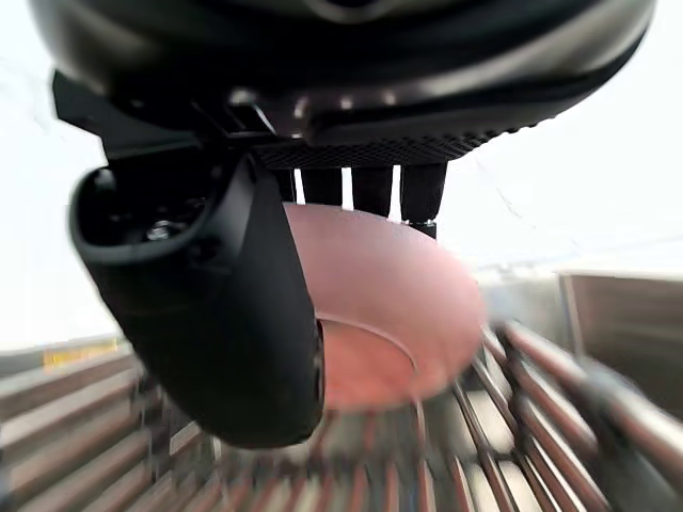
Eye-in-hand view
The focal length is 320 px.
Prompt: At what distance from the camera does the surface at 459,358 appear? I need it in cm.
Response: It's roughly 11.6 cm from the lens.

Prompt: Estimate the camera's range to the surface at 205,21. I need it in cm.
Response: Around 3.7 cm.

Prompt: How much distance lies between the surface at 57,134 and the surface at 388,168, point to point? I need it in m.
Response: Around 0.695 m, point to point.

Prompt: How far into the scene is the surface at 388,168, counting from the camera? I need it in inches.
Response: Around 4.3 in.

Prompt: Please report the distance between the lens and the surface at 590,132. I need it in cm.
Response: The depth is 39.5 cm.

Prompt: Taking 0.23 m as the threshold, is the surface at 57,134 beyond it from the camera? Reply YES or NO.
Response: YES

